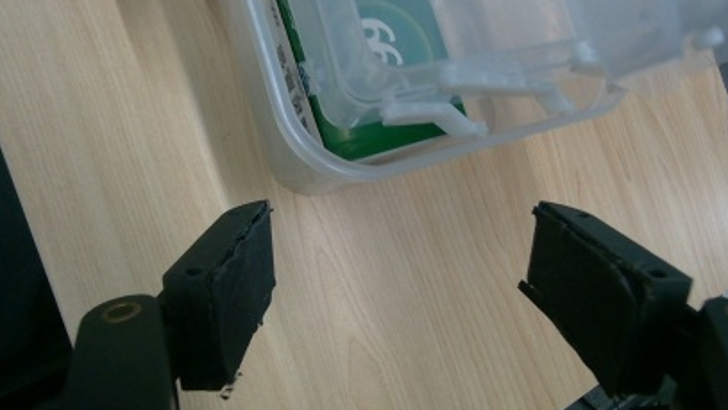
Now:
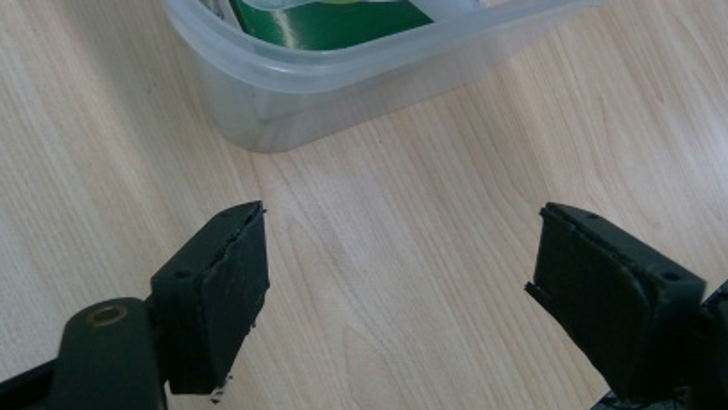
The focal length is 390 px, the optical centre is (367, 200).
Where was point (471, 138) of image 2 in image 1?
[467, 197]
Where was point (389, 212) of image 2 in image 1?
[395, 250]
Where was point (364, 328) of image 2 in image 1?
[365, 341]
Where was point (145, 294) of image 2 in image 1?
hidden
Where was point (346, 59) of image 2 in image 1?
[389, 164]
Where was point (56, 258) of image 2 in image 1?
[144, 262]
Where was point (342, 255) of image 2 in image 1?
[355, 281]
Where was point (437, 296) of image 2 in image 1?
[425, 322]
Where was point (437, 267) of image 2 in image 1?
[428, 299]
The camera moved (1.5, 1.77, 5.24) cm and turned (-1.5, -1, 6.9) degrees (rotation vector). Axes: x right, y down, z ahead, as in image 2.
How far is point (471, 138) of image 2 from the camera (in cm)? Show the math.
Match in image 1: (467, 197)
Lens distortion: small
Without the rotation = (467, 197) rotated by (1.5, 1, -6.9) degrees = (473, 174)
Disparity in y = 174 - 138 = 36 px
Pixels from centre = 174 - 200 = -26 px
Depth = (focal length · move down - pixels from centre · move ahead) / disparity = (390 · 1.77 - (-26) · 5.24) / 36 = (690.3 - (-136.24)) / 36 = 826.54 / 36 = 23.0 cm
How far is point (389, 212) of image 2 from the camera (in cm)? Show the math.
Match in image 1: (395, 250)
Lens distortion: small
Without the rotation = (395, 250) rotated by (1.5, 1, -6.9) degrees = (407, 236)
Disparity in y = 236 - 212 = 24 px
Pixels from centre = 236 - 200 = 36 px
Depth = (focal length · move down - pixels from centre · move ahead) / disparity = (390 · 1.77 - 36 · 5.24) / 24 = (690.3 - 188.64) / 24 = 501.66 / 24 = 20.9 cm
